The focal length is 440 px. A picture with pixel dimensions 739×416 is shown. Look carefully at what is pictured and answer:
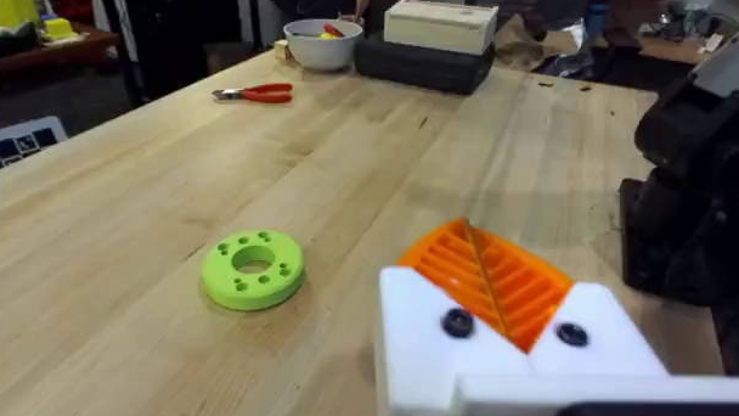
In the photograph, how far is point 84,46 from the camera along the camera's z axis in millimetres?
1333

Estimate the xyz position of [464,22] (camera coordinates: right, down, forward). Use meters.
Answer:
(0.164, -0.320, 0.775)

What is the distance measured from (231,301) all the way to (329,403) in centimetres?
11.8

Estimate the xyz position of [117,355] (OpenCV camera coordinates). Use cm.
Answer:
(-19.0, 11.1, 32.6)

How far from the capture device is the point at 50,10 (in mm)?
1440

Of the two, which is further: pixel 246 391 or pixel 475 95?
pixel 475 95

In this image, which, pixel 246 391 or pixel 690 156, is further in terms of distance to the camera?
pixel 690 156

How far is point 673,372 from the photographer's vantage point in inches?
13.40

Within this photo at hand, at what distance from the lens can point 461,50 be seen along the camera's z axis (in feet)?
2.628

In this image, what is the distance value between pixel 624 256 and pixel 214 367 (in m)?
0.394

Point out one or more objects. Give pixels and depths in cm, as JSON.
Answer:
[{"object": "white bowl", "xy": [321, 44], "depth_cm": 80.3}]

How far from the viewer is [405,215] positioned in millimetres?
490

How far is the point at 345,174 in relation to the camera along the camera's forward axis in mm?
555

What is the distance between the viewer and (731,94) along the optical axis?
35.8cm

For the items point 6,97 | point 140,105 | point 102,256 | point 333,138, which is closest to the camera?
point 102,256

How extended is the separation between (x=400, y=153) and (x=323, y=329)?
31.4 cm

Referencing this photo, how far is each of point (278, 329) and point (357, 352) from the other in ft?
0.221

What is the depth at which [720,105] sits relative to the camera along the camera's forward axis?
1.185 feet
